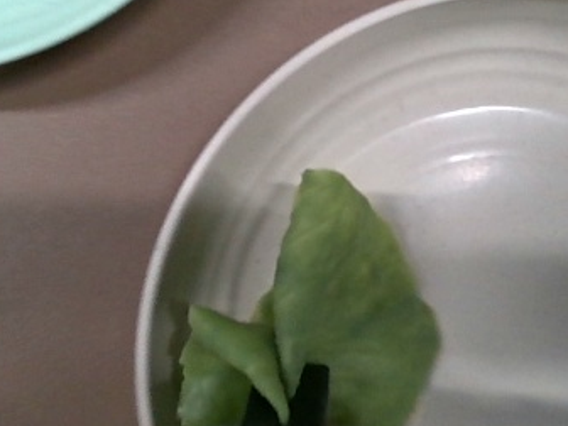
- quick q: the surface at (349, 31) under 10 centimetres from the cam? Reply YES or NO.
- NO
- quick q: the green lettuce at (342, 303) under 6.7 centimetres from the cam? Reply YES or NO.
- NO
- quick q: the surface at (191, 409) under 30 centimetres from the cam? Reply YES or NO.
- YES
- quick q: the surface at (528, 186) under 10 centimetres from the cam? Reply YES or NO.
- NO
- quick q: the surface at (550, 245) under 9.8 centimetres from the cam? Reply YES or NO.
- NO
- quick q: the surface at (203, 12) under 8 centimetres from the cam? Reply YES or NO.
- NO
- Can you tell how far the surface at (526, 119) is from the camera? No need to be exact. Write numbers in words.
- Eighteen centimetres
- Let me know the depth of the surface at (349, 75). No need to be exact. Write numbers in words.
- Seventeen centimetres
